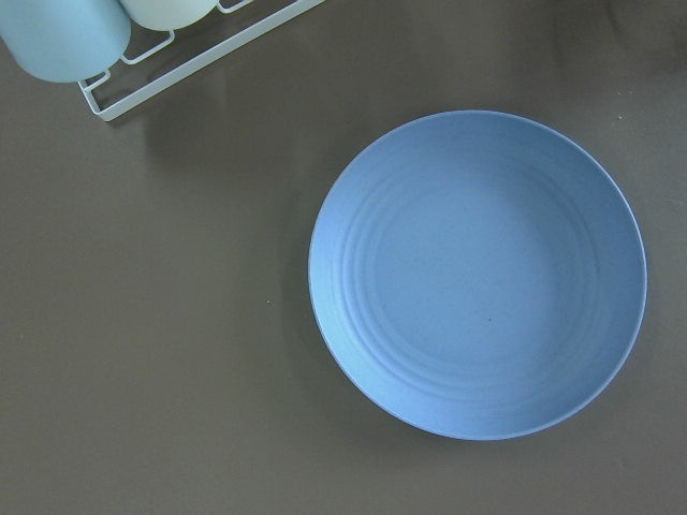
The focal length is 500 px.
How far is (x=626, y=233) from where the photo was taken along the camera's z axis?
345 mm

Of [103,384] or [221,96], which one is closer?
[103,384]

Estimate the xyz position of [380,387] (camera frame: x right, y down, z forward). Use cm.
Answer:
(2.5, 8.9, 34.7)

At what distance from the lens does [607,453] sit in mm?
342

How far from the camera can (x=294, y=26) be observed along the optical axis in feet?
1.34

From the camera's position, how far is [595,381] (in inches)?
13.09

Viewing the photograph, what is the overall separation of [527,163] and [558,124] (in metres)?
0.04

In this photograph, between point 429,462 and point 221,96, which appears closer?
point 429,462

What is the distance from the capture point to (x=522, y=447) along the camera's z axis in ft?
1.14

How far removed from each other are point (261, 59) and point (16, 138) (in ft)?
0.71

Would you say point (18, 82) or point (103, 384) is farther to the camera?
point (18, 82)

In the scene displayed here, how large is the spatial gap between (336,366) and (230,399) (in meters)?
0.08

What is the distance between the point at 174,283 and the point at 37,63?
0.17 m

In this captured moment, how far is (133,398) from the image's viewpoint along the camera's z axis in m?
0.38

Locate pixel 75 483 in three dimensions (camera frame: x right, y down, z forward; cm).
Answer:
(-20.1, 16.7, 37.2)

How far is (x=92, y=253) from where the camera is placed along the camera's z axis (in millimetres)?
397

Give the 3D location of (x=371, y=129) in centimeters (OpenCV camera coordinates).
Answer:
(2.2, -10.3, 39.2)

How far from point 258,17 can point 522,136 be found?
23.3 cm

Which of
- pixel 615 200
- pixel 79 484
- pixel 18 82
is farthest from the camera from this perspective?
pixel 18 82

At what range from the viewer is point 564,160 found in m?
0.36

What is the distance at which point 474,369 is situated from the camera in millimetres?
354

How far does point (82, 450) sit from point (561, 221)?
15.57 inches

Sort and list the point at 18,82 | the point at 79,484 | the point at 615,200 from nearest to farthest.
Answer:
the point at 615,200, the point at 79,484, the point at 18,82
